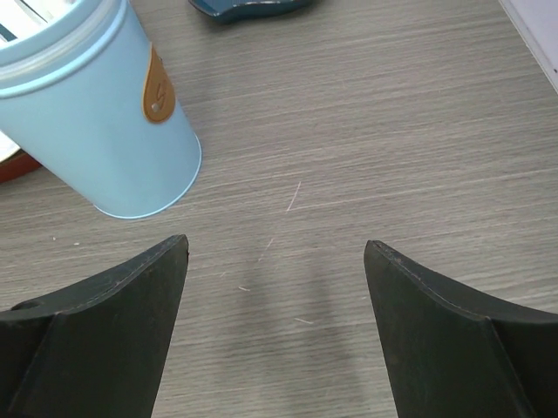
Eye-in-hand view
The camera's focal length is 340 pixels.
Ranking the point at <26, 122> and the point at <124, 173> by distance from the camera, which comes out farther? point at <124, 173>
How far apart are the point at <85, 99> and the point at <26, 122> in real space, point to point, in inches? 1.2
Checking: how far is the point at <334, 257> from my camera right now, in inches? 9.7
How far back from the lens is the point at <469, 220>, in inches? 9.8
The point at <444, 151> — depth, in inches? 10.9
